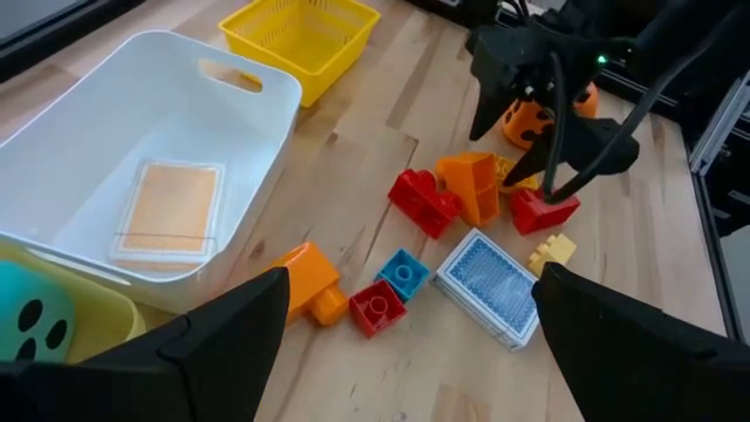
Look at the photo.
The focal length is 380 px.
**Placing cropped thumbnails of the orange card seen at x=170, y=211 and the blue card seen at x=490, y=285 side by side in their original left-to-right order, which would be at the left end, the orange card seen at x=170, y=211 or the blue card seen at x=490, y=285?
Options: the blue card | the orange card**
the orange card

**If the orange card seen at x=170, y=211 and the blue card seen at x=490, y=285 were swept rightward together in the camera's view, which of the blue card seen at x=490, y=285 or the orange card seen at x=170, y=211 would be at the back, liable to be bumped from behind?
Options: the blue card | the orange card**
the orange card

